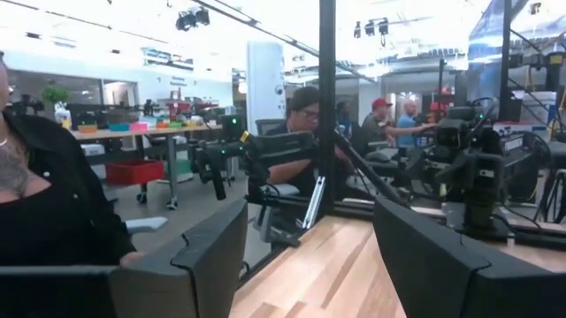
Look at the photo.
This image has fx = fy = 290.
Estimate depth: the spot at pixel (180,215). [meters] About 3.219 m.
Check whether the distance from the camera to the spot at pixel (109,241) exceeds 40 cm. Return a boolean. True
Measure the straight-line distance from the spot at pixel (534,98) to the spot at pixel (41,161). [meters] About 1.774 m.
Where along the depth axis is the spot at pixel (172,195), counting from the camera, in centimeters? About 362.0 cm.
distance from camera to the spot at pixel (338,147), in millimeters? About 784 mm.
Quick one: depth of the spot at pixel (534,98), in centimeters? About 126.0 cm.
